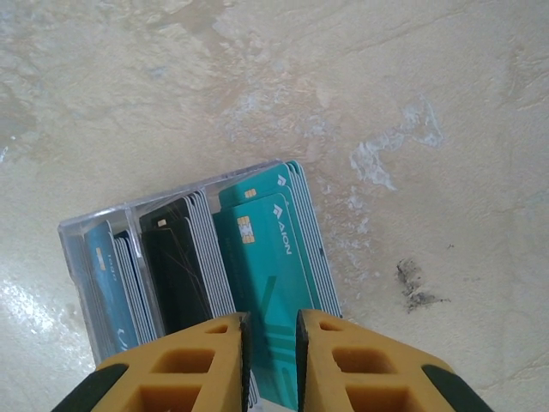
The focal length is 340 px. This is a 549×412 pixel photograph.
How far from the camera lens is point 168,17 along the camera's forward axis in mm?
193

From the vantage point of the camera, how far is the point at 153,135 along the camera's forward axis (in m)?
0.191

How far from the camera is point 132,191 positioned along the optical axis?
0.624 ft

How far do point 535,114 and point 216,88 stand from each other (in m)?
0.186

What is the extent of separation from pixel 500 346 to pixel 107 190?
0.788 ft

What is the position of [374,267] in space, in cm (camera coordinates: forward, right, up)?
(19.1, 5.8, -3.6)

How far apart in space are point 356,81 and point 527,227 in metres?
0.130

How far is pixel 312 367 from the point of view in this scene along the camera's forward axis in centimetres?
6.6

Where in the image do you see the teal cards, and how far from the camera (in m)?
(267, 249), 0.129 m

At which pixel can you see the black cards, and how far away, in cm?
(181, 267), 13.6 cm

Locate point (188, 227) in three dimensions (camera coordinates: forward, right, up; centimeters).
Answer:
(13.0, -3.2, -0.9)

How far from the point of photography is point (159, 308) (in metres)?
0.142

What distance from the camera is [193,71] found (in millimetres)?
192

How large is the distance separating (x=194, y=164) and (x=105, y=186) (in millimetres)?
52

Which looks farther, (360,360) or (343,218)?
(343,218)

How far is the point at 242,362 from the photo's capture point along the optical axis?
0.079 meters

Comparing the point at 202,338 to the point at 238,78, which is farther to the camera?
the point at 238,78

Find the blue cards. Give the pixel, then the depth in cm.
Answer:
(107, 287), 15.7 cm

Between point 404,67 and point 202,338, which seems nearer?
point 202,338

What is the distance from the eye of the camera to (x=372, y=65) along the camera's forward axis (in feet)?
0.637
